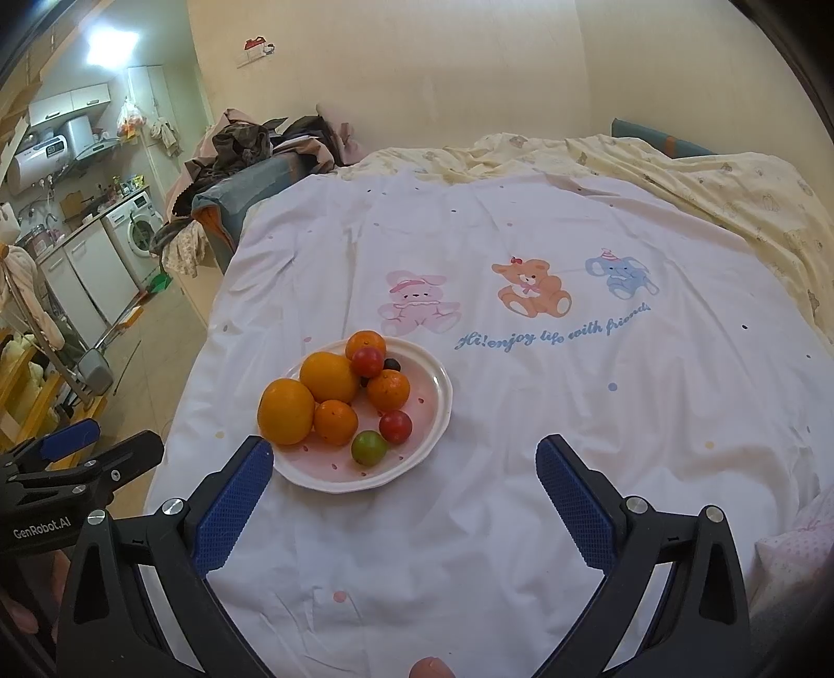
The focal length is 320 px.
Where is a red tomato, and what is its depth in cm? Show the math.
Pixel: (395, 424)
Opposite edges: (384, 414), (407, 438)
Span in pixels = sqrt((407 - 384)^2 + (438 - 414)^2) = 33 px
Actual span ≈ 3.1 cm
Depth = focal length * actual span / span in pixels = 320 * 3.1 / 33 = 30.1 cm
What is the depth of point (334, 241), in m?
0.620
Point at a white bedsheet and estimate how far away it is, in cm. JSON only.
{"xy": [490, 584], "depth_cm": 17.3}
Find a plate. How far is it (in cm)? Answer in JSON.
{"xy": [314, 464], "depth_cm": 28.5}
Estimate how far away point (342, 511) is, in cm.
24.8
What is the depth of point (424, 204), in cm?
68.5
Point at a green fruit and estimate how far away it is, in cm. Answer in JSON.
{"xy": [369, 448], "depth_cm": 27.2}
